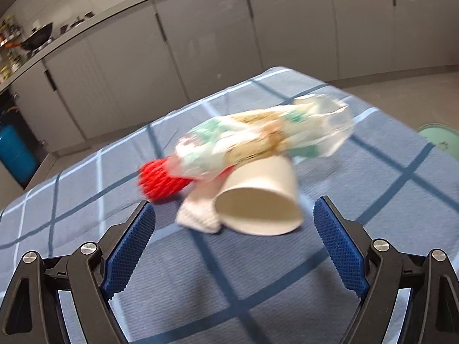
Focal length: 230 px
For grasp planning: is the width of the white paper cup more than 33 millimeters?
yes
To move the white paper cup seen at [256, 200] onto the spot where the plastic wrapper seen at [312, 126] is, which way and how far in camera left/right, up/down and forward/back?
right by 45 millimeters, up by 56 millimeters and forward by 5 millimeters
